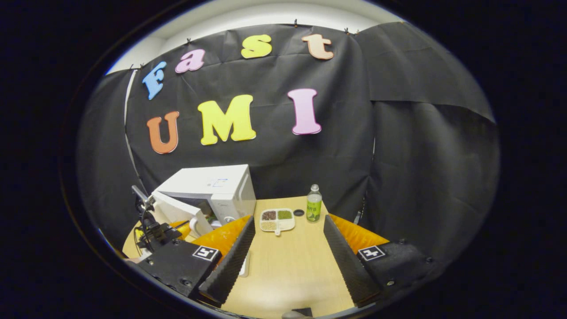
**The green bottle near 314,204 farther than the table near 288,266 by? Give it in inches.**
7.1

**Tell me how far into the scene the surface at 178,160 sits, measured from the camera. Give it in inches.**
30.2

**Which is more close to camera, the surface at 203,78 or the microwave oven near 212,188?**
microwave oven near 212,188

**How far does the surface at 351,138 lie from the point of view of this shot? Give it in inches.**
31.2

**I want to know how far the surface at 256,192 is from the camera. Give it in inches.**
35.7

